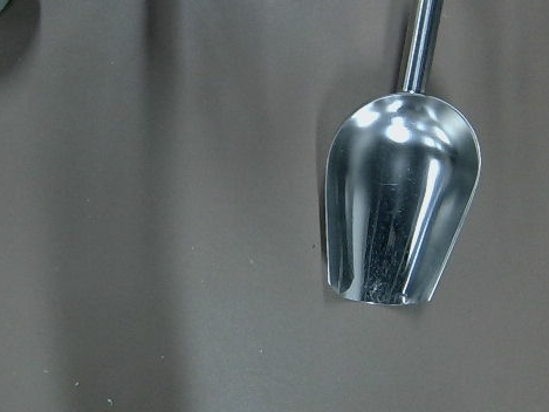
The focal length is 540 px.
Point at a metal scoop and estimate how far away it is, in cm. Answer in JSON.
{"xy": [404, 159], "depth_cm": 35.3}
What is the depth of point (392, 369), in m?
0.379
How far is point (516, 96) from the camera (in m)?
0.382
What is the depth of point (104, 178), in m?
0.390
